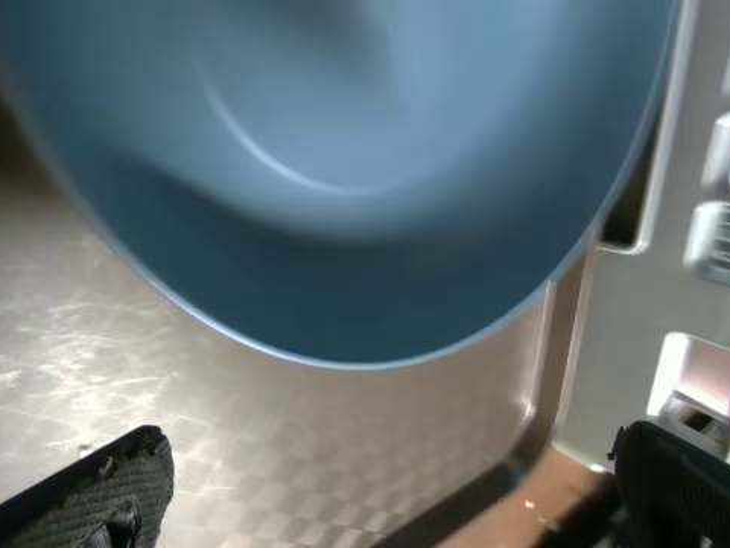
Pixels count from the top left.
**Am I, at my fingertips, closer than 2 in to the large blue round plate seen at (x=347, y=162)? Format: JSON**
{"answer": false}

